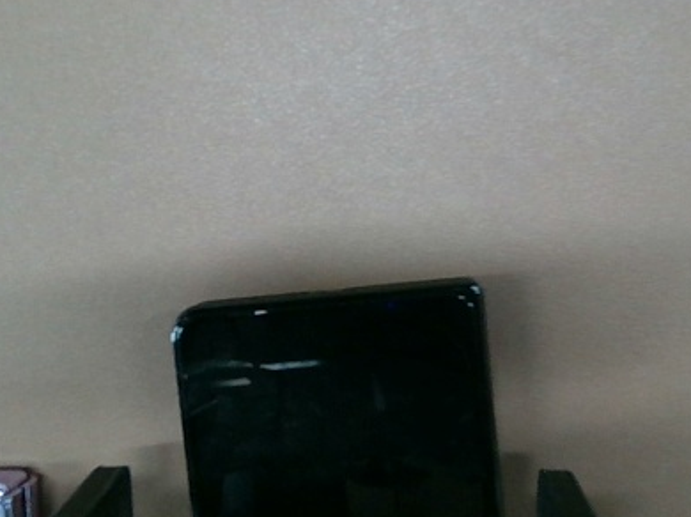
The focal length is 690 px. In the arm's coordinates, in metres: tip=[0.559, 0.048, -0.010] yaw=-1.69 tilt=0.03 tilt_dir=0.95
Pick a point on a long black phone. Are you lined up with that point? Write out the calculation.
Long black phone: pixel (341, 457)
Where the gripper would land: (336, 484)
Gap right in the picture ≈ 0.003 m
Gap up in the picture ≈ 0.016 m
Picture right, in the arm's axes = (cos(yaw), sin(yaw)) = (cos(-1.69), sin(-1.69)) = (-0.119, -0.993)
Picture up, in the arm's axes = (-sin(yaw), cos(yaw)) = (0.993, -0.119)
Move = gap right × picture right + gap up × picture up = 0.003 × (-0.119, -0.993) + 0.016 × (0.993, -0.119) = (0.016, -0.005) m
Target = tip + move = (0.559, 0.048) + (0.016, -0.005) = (0.575, 0.043) m
Distance to move = √(0.016² + (-0.005)²) = 0.017 m
Lined up (within 0.02 m)? 0.017 < 0.02, so yes
